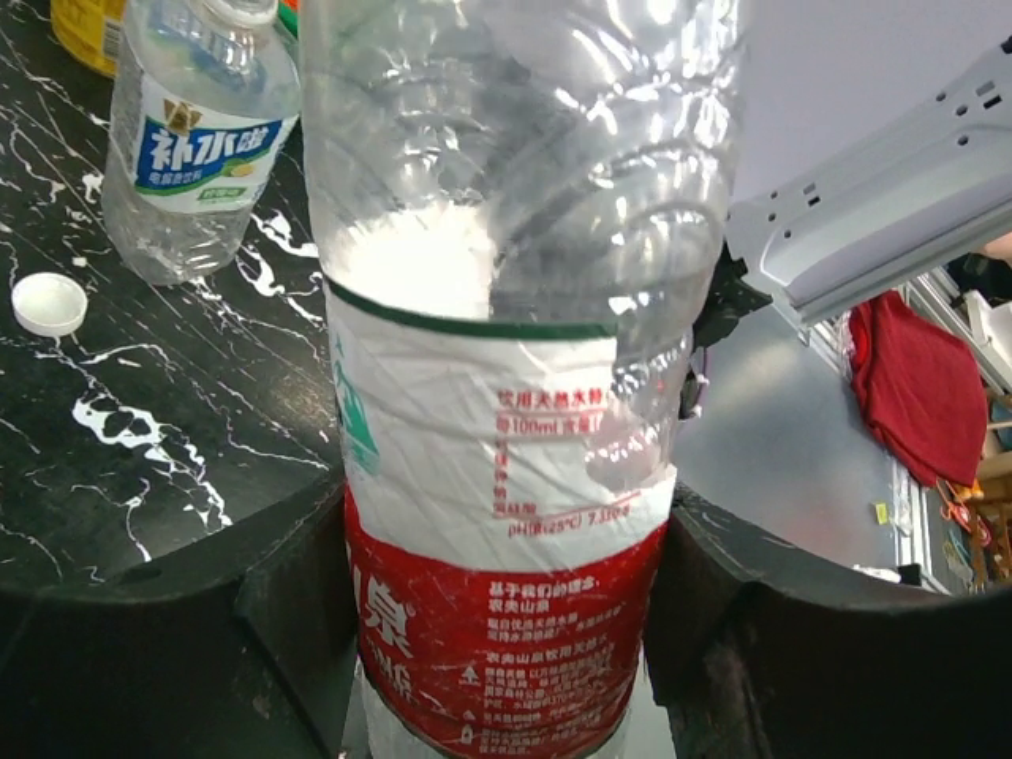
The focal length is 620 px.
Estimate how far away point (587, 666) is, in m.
0.092
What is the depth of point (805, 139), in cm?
72.6
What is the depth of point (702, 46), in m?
0.068
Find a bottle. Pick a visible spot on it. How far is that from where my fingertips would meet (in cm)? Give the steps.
Where the fingertips would meet: at (500, 465), depth ~ 14.9 cm
Bottle: at (206, 94), depth ~ 25.0 cm
Ahead = object depth - fingertip depth = 25.0 - 14.9 = 10.1 cm
Right of the fingertips ~ -12.2 cm
Down from the fingertips ~ -13.9 cm
Straight-line distance = sqrt(ahead**2 + right**2 + down**2) = sqrt(10.1**2 + (-12.2)**2 + (-13.9)**2) = 21.1 cm
